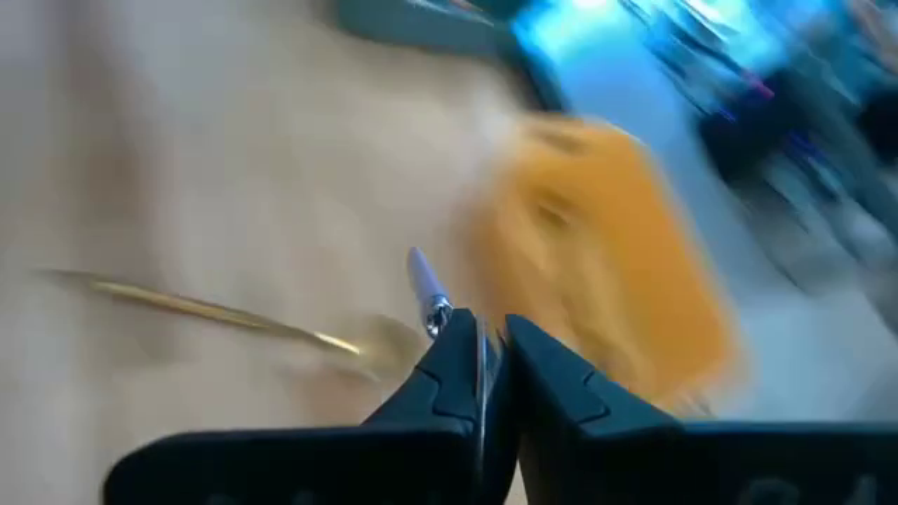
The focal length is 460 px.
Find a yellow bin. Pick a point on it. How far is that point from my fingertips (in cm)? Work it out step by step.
Where the fingertips would meet: at (502, 330), depth ~ 10.9 cm
Yellow bin: at (597, 271), depth ~ 38.7 cm
Ahead = object depth - fingertip depth = 38.7 - 10.9 = 27.8 cm
Right of the fingertips ~ 10.7 cm
Down from the fingertips ~ -0.3 cm
Total distance = sqrt(ahead**2 + right**2 + down**2) = sqrt(27.8**2 + 10.7**2 + (-0.3)**2) = 29.8 cm
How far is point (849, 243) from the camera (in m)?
2.55
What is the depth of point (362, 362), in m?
0.26
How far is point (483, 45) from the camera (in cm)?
41.1
